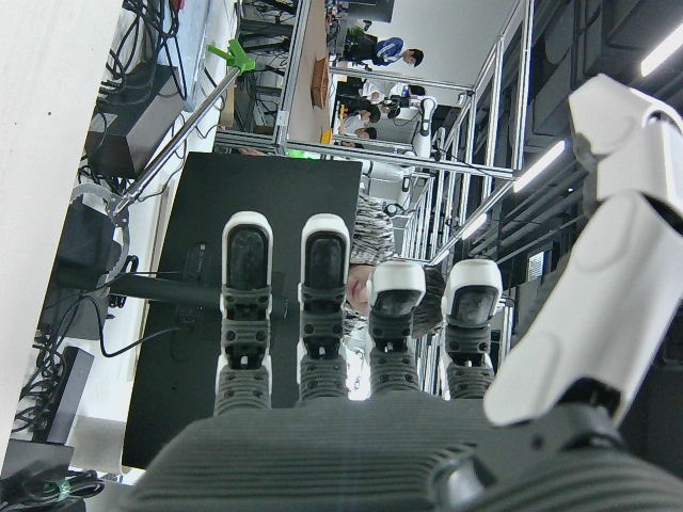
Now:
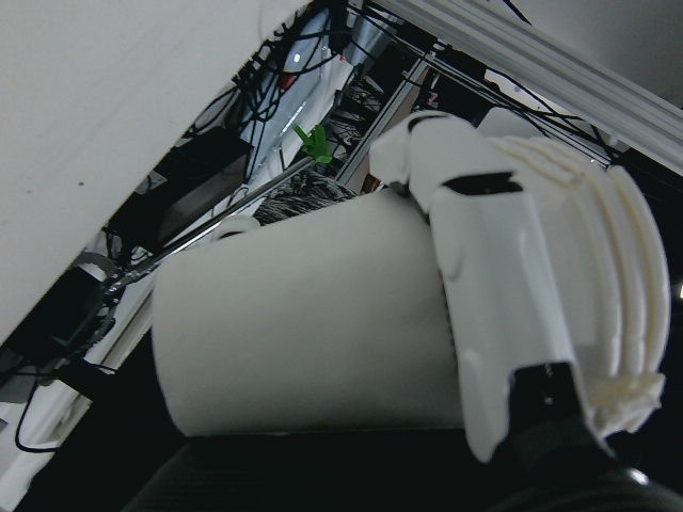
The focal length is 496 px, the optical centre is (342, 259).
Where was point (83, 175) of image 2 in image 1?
[48, 105]
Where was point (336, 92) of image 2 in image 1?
[235, 5]
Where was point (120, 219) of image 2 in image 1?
[97, 159]
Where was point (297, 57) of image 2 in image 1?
out of view
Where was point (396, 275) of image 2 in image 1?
out of view
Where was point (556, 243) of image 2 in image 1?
out of view
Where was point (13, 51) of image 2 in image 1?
out of view
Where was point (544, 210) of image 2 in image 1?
out of view
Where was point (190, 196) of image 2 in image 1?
[142, 122]
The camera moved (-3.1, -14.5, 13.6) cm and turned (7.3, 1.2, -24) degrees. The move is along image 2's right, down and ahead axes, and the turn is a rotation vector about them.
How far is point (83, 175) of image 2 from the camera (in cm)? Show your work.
Match in image 1: (48, 105)
Lens distortion: small
Corrected for the turn = (48, 105) rotated by (-7.3, -1.2, 24) degrees = (120, 66)
Parallax in y = 66 - 175 = -109 px
Pixels from centre = 66 - 259 = -193 px
Depth = (focal length * move down - pixels from centre * move ahead) / parallax = (496 * (-14.5) - (-193) * 13.6) / (-109) = (-7192 - (-2624.8)) / (-109) = -4567.2 / (-109) = 41.9 cm
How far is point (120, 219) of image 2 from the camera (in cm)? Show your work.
Match in image 1: (97, 159)
Lens distortion: small
Corrected for the turn = (97, 159) rotated by (-7.3, -1.2, 24) degrees = (140, 130)
Parallax in y = 130 - 219 = -89 px
Pixels from centre = 130 - 259 = -129 px
Depth = (focal length * move down - pixels from centre * move ahead) / parallax = (496 * (-14.5) - (-129) * 13.6) / (-89) = (-7192 - (-1754.4)) / (-89) = -5437.6 / (-89) = 61.1 cm
